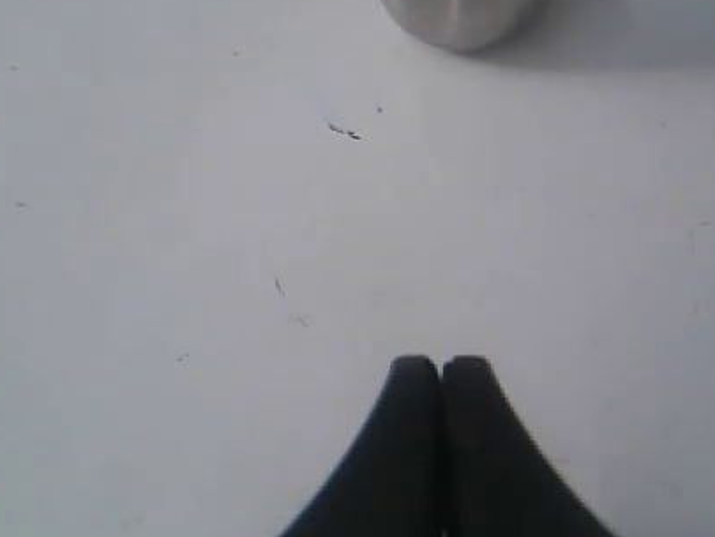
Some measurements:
lens-to-point (560,417) distance: 0.236m
point (484,179) range from camera: 0.294m
measured depth of point (509,451): 0.091m
lens-to-point (85,129) distance: 0.340m
nearer item, point (479,166) vs point (67,39): point (479,166)
range to point (161,281): 0.287m
